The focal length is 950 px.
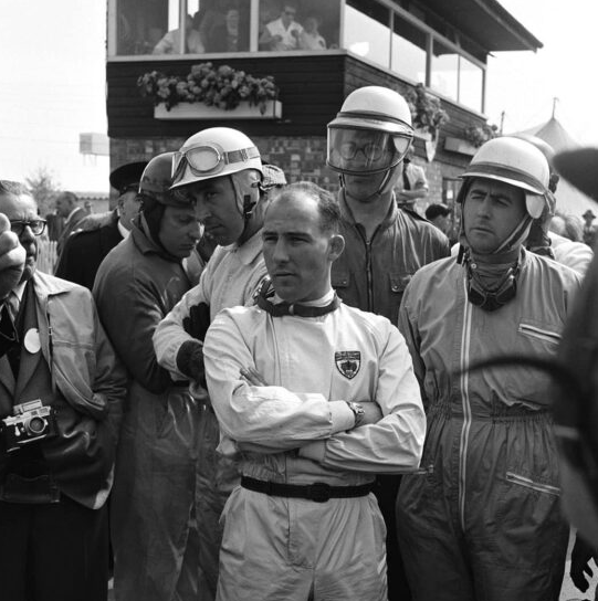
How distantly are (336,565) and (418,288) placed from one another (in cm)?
100

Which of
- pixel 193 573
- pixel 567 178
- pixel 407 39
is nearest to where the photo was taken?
pixel 567 178

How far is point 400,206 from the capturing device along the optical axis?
4.18 metres

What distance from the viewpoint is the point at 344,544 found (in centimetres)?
269

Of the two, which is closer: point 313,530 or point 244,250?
point 313,530

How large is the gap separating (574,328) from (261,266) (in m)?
2.56

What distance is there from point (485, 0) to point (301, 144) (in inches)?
103

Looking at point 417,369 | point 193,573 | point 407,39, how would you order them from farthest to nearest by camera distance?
point 407,39 > point 193,573 > point 417,369

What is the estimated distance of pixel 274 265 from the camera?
2918mm

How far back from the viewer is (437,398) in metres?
3.08

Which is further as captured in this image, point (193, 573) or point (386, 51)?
point (386, 51)

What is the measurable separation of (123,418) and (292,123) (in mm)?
2306

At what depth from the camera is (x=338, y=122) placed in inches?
140

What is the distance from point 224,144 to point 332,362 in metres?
1.06

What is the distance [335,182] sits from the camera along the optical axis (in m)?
6.29

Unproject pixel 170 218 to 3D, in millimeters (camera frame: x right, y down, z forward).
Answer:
(-501, -321, 3719)

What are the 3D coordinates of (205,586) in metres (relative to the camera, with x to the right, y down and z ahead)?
(-0.34, 1.03, 3.37)

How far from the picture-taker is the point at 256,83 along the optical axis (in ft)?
14.5

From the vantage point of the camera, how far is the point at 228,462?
10.7 ft

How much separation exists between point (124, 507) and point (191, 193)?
121cm

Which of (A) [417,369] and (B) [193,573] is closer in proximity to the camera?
(A) [417,369]

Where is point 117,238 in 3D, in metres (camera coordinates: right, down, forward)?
(-0.95, -0.32, 4.95)

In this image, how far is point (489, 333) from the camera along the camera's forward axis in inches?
119
